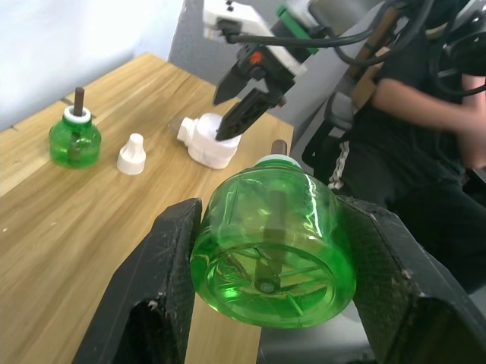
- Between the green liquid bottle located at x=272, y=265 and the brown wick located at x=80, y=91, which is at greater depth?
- The brown wick.
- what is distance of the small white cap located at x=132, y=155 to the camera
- 11in.
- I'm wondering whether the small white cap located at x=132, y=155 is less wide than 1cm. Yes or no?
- No.
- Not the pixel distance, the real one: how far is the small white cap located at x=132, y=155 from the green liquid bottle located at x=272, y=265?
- 10in.
